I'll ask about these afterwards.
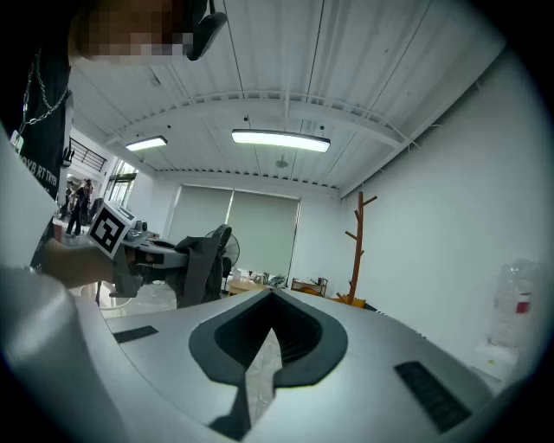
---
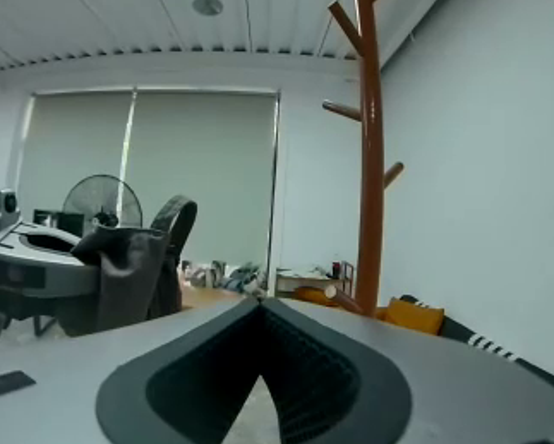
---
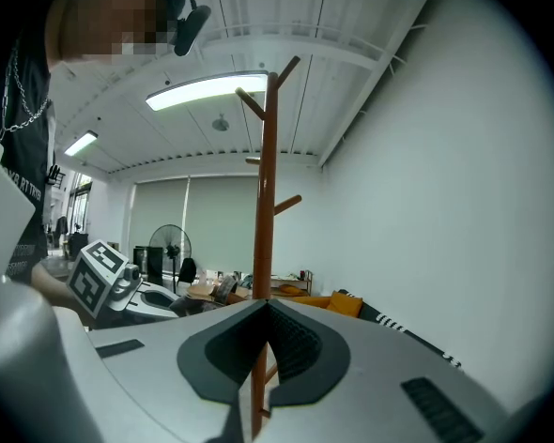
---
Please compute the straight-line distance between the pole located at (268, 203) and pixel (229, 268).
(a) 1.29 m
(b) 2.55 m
b
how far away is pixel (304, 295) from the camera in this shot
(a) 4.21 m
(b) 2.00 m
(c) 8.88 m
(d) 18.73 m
b
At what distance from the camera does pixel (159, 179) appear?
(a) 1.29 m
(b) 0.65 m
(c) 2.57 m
c
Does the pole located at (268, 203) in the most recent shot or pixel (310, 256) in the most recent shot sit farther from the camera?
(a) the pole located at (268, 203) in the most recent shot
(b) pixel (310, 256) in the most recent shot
b
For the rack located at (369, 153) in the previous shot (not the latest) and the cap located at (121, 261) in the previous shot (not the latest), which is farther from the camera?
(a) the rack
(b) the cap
a
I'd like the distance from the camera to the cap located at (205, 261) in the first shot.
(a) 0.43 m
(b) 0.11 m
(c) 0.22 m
c
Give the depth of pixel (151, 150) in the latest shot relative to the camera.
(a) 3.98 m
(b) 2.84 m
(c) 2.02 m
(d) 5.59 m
c
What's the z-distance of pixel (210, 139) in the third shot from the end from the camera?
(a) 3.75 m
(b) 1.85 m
b
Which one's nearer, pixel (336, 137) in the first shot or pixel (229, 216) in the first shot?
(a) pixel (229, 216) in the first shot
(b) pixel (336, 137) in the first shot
b
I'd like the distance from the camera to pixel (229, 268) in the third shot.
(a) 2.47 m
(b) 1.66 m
a
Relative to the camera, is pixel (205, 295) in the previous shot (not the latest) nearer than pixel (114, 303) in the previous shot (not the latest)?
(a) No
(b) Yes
a
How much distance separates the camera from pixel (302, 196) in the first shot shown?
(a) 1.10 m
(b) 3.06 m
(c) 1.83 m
b
